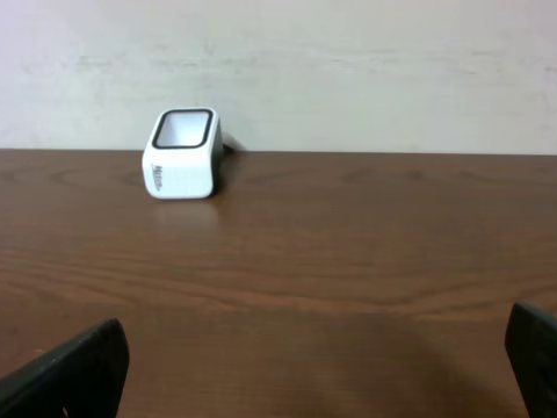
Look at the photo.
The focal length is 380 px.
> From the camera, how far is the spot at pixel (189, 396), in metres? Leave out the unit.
0.269
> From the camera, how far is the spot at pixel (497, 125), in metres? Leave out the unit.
0.531
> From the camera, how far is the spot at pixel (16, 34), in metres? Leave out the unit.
0.583
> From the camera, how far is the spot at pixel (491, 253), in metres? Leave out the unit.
0.371
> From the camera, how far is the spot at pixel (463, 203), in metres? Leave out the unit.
0.453
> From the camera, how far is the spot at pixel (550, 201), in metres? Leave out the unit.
0.445
